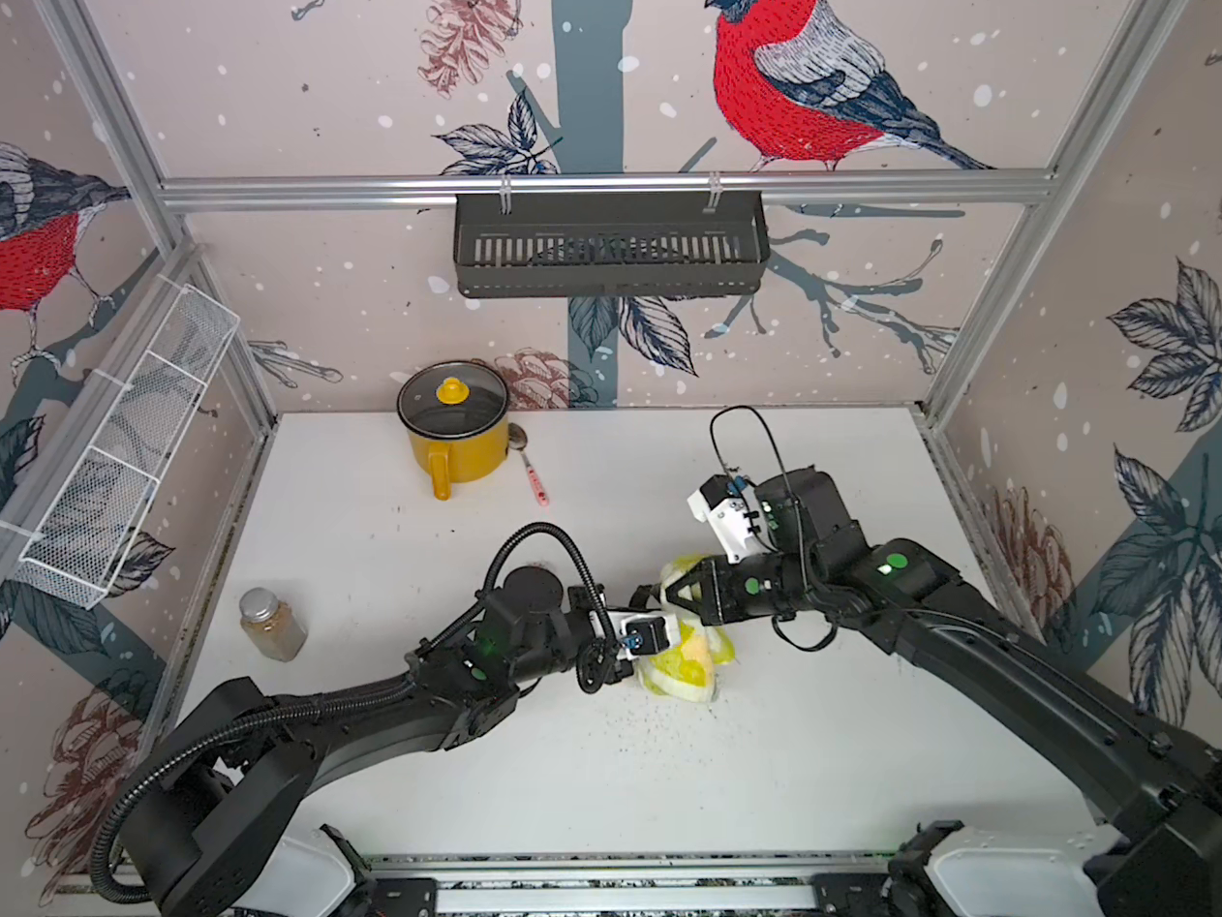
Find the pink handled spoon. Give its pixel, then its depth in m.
(517, 437), 1.187 m
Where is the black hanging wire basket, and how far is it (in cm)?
(611, 248), 106.2 cm
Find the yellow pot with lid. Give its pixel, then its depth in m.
(454, 413), 1.104 m
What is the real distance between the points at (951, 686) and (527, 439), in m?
0.782
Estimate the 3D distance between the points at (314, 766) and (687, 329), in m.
0.906
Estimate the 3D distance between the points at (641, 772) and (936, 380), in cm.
84.2
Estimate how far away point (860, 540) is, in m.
0.609
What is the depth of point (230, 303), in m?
1.100
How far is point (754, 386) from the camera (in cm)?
124.9
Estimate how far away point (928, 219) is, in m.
1.007
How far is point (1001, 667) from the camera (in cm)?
48.6
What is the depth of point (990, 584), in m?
1.031
